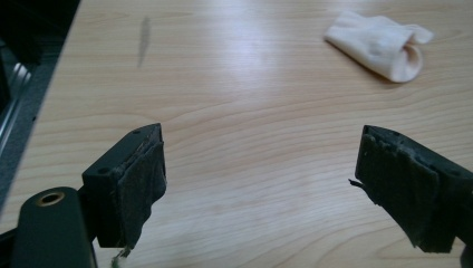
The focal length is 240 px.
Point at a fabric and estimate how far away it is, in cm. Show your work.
Pixel: (378, 41)
Opposite edges: (338, 16), (422, 62)
Size in pixels = √((422 − 338)² + (62 − 16)²) = 96 px
True size ≈ 9.9 cm
Distance from the camera = focal length × true size / size in pixels = 240 × 9.9 / 96 = 24.8 cm
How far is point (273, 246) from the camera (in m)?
0.14
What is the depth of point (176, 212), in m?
0.15
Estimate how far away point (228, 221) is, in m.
0.15
